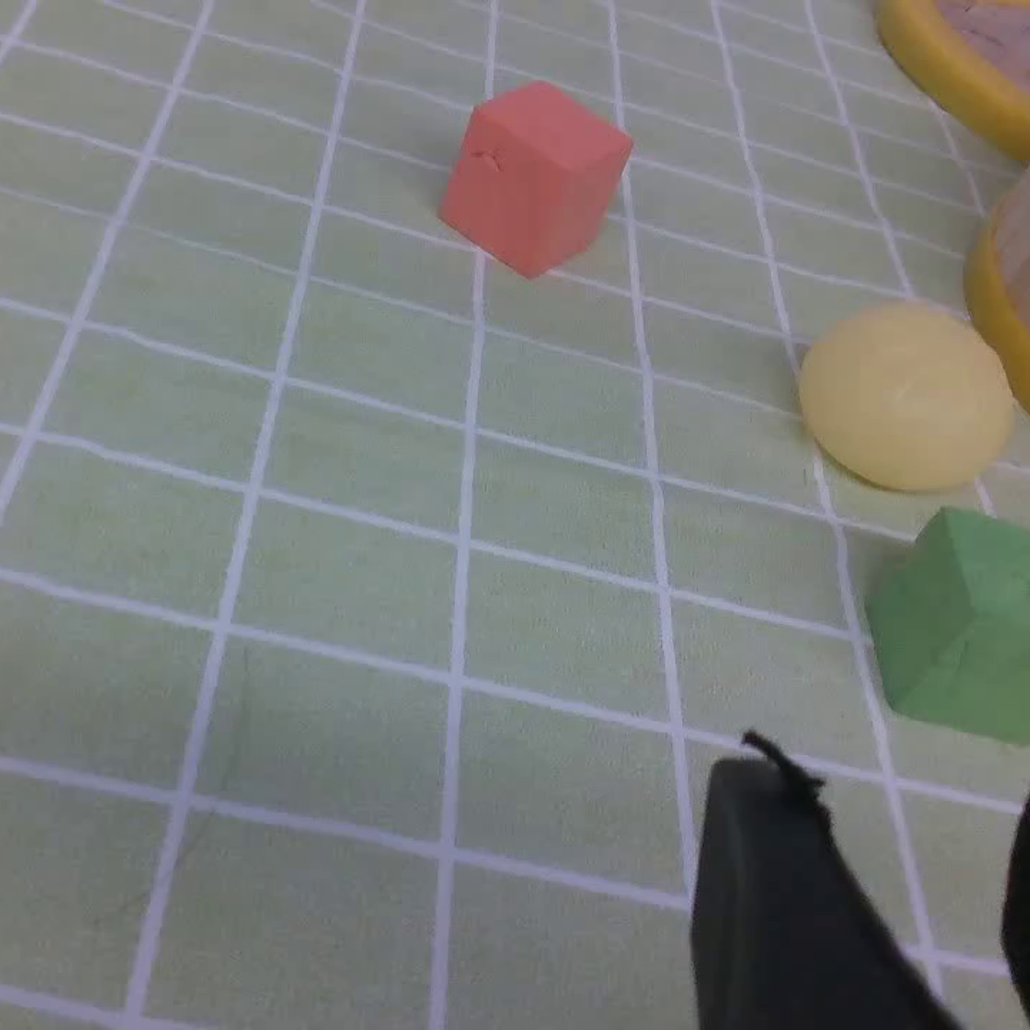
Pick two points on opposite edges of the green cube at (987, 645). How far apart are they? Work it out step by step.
Physical size ≈ 4.7 cm
Edge pixels: (962, 730), (1023, 529)
Size in pixels = sqrt((1023 - 962)^2 + (730 - 529)^2) = 210 px
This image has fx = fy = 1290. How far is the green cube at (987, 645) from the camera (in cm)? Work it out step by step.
Distance from the camera = focal length * physical size / size in pixels = 1290 * 4.7 / 210 = 28.9 cm
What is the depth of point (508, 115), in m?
0.356
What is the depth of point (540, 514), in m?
0.304
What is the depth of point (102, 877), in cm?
21.2
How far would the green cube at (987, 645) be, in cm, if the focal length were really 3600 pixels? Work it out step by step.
Distance from the camera = focal length * physical size / size in pixels = 3600 * 4.7 / 210 = 80.6 cm
